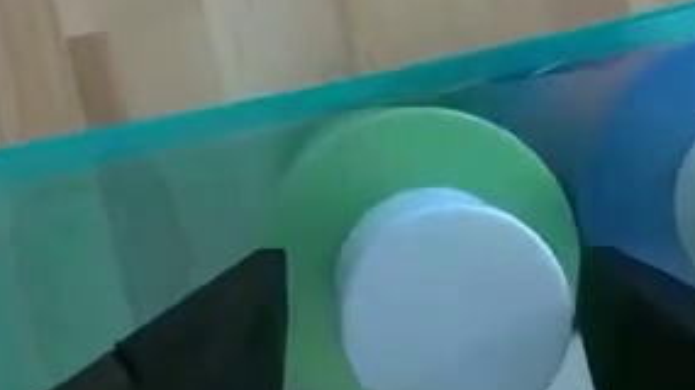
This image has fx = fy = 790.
Question: Distance from camera to the spot at pixel x=525, y=106 minus distance to the spot at pixel x=620, y=103: what is it? Give it in cm.
Answer: Around 5cm

Question: Let me know the depth of the spot at pixel x=357, y=361. Give it in cm.
Answer: Around 9cm

Question: What's the camera's distance to the spot at pixel x=532, y=369? Give it in cm.
Answer: Around 9cm

Question: From where this photo was taken, how far away is the spot at pixel x=157, y=32? Give it in cm.
Answer: Around 25cm

Question: Tell me the distance from the viewpoint to the spot at pixel x=420, y=235. Give it in cm.
Answer: Around 9cm

Question: Where along the depth axis is the spot at pixel x=554, y=91, counting from the camera? Give it in cm.
Answer: Around 15cm

